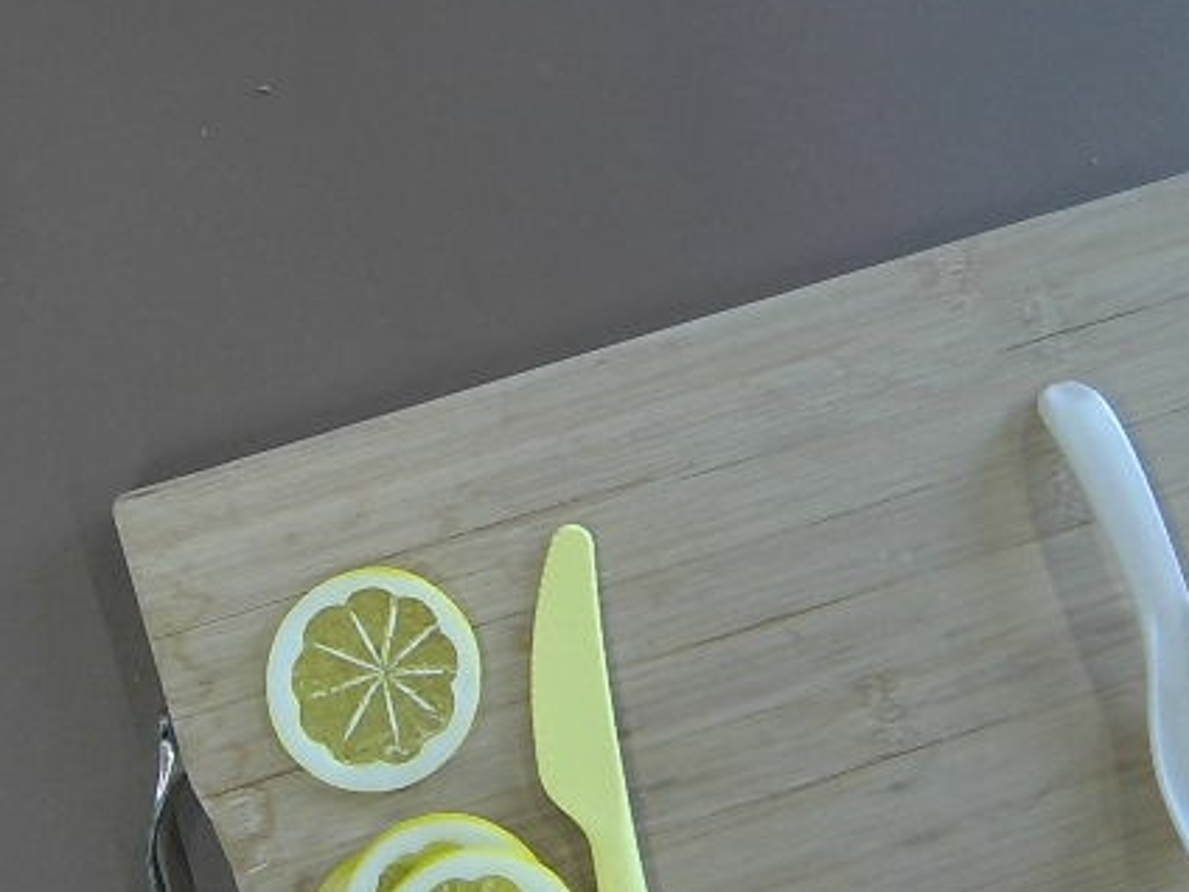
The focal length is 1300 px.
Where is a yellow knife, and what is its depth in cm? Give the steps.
Pixel: (573, 697)
Edges: (544, 785), (621, 771)
Size in pixels = sqrt((621 - 544)^2 + (785 - 771)^2) = 78 px
Actual size: about 2.1 cm
Depth = focal length * actual size / size in pixels = 1300 * 2.1 / 78 = 35.0 cm
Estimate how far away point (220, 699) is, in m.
0.349
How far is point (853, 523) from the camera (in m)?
0.361
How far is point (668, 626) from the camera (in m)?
0.356
